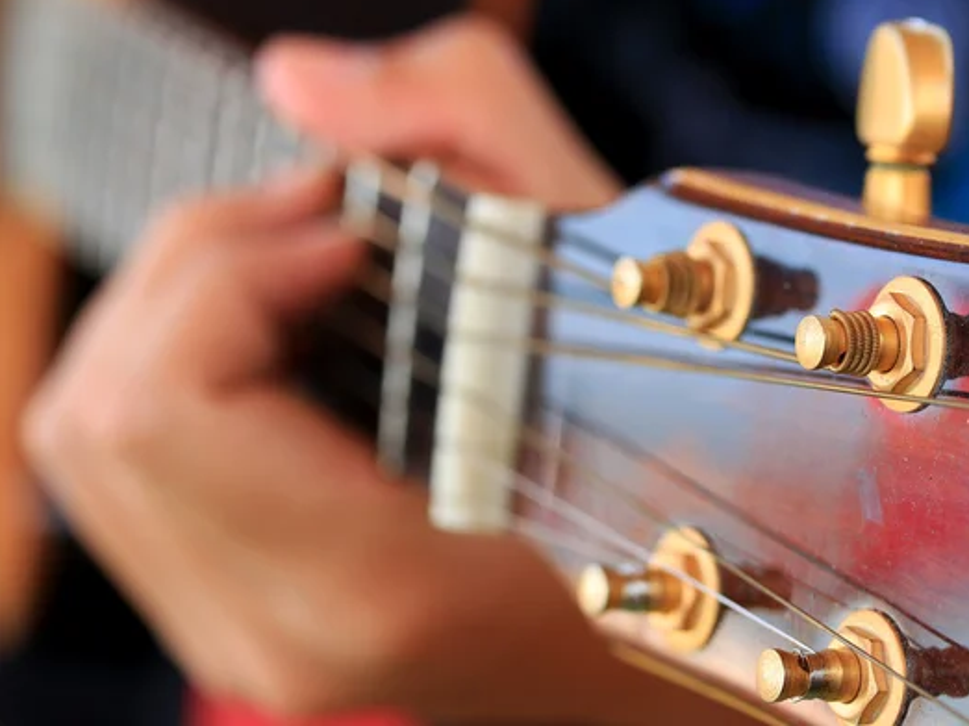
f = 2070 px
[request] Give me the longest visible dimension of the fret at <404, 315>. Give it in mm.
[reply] Best guess, 42 mm.
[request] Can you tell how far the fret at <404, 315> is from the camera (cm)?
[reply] Looks like 28.4 cm.
